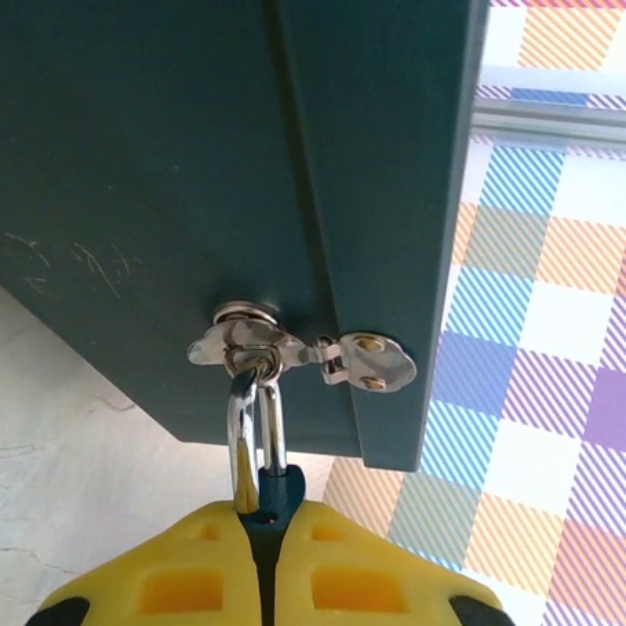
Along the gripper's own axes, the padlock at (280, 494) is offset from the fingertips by 0 cm right, 1 cm up and 0 cm back.
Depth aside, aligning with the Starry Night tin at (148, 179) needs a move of 2 cm left and 6 cm up.
